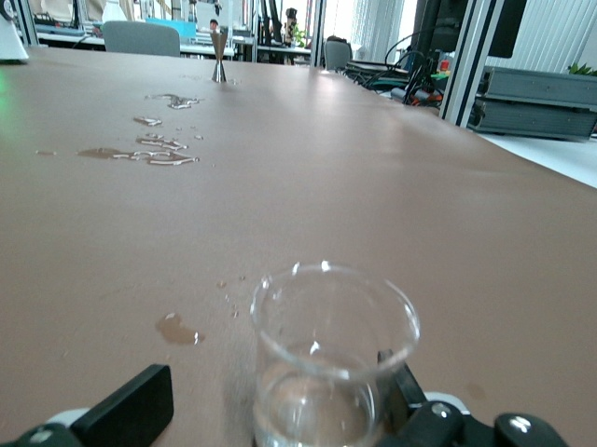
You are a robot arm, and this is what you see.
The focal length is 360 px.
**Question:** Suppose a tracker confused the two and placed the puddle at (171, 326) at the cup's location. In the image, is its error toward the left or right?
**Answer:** Right

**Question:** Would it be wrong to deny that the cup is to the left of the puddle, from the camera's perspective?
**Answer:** No

